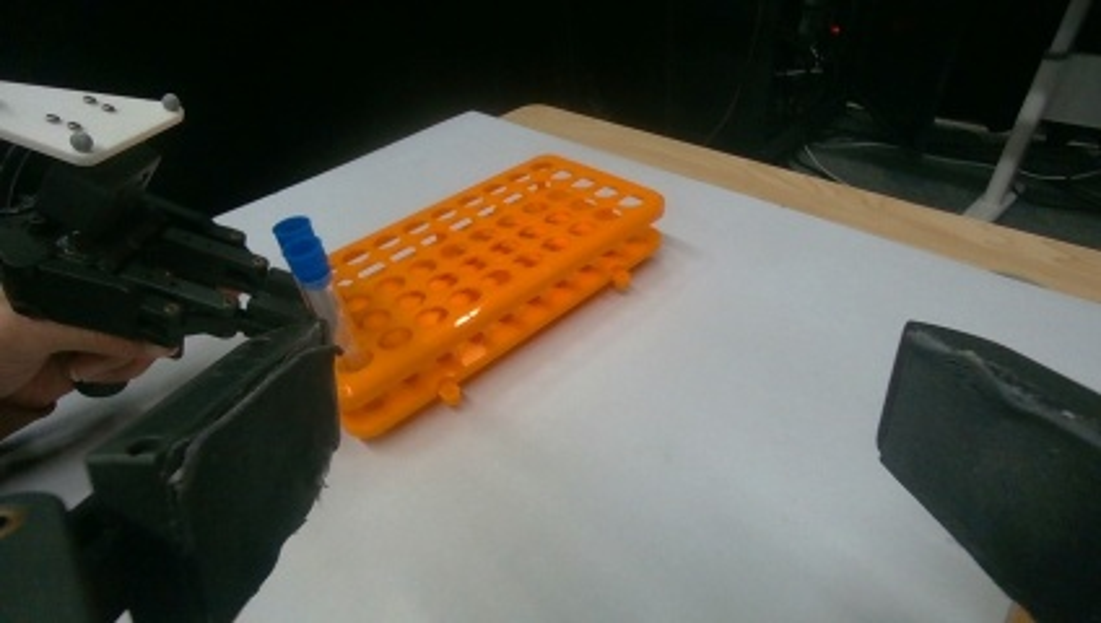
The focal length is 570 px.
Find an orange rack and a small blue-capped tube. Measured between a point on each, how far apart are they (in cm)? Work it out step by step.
Orange rack: at (463, 276), depth ≈ 32.4 cm
Small blue-capped tube: at (299, 242), depth ≈ 23.5 cm
Difference in the image plane ≈ 5.6 cm
Depth difference = 32.4 - 23.5 = 8.9 cm
Total distance = sqrt(difference in the image plane^2 + depth difference^2) = sqrt(5.6^2 + 8.9^2) = 10.5 cm
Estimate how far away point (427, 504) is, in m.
0.266
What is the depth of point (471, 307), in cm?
30.1
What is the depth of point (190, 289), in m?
0.253
